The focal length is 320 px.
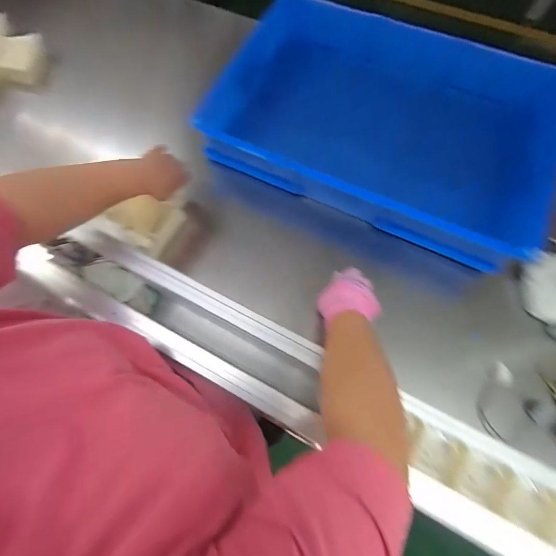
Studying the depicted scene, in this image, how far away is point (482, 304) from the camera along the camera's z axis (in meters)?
0.636

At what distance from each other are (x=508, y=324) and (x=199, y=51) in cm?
112.6

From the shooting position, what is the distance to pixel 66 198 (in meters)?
0.378

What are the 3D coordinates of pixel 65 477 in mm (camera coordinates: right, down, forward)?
(-123, 115, 177)

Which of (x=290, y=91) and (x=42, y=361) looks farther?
(x=290, y=91)

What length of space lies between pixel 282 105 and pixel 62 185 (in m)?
0.482

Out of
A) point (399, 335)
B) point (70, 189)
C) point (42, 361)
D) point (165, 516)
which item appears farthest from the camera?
point (399, 335)

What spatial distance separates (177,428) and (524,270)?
0.603m

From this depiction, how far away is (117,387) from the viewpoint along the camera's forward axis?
0.253 metres

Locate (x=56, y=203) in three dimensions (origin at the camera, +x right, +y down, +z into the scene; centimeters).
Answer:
(-27.0, -9.1, 37.1)

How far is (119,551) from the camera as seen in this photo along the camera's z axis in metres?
0.151

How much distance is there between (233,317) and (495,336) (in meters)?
0.518

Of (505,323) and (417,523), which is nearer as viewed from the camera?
(505,323)

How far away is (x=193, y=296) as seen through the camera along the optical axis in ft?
1.402

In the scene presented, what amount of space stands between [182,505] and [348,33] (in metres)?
0.815

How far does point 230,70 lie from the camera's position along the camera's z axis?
634mm

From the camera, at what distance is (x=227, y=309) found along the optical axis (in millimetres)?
422

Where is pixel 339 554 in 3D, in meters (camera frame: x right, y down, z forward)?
(0.033, 0.151, 0.175)

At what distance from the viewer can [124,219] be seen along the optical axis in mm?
539

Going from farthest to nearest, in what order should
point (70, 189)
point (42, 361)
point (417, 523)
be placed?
point (417, 523) > point (70, 189) > point (42, 361)

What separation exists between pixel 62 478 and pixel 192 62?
1.217 metres

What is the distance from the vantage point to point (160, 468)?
19.8 cm

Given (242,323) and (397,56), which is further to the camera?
(397,56)
